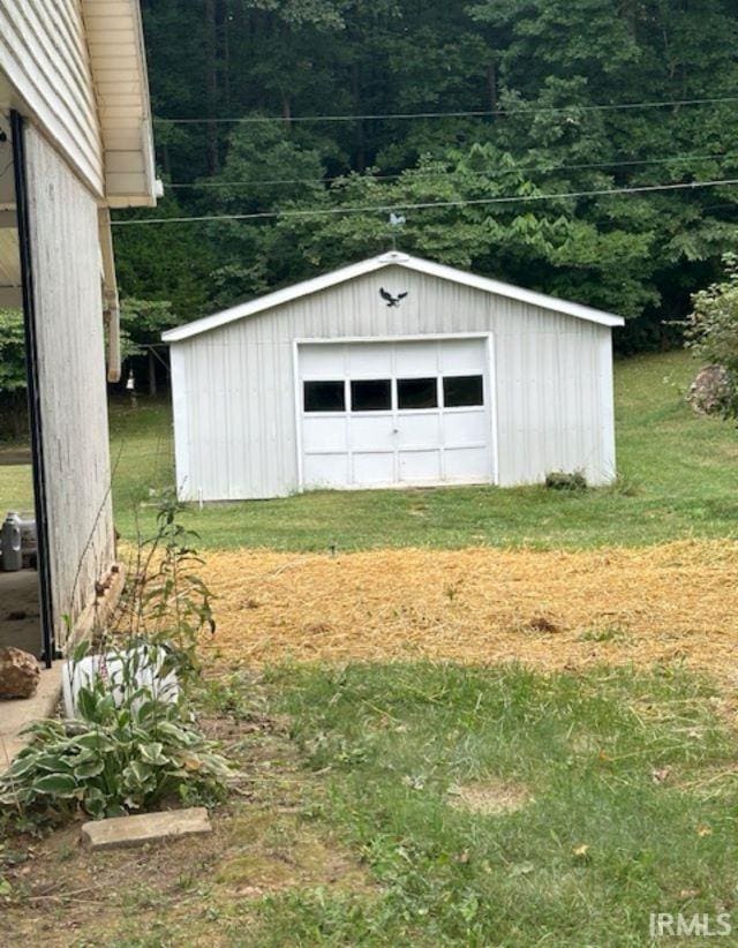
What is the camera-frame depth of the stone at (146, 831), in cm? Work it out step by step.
Edge pixels: (81, 837), (210, 821)
Physical span across the view ~ 39.0 cm
Apparent span = sqrt((210 - 81)**2 + (837 - 821)**2) = 130 px
Focal length ~ 1190 px
Depth = focal length * physical span / apparent span = 1190 * 39.0 / 130 = 357.0 cm
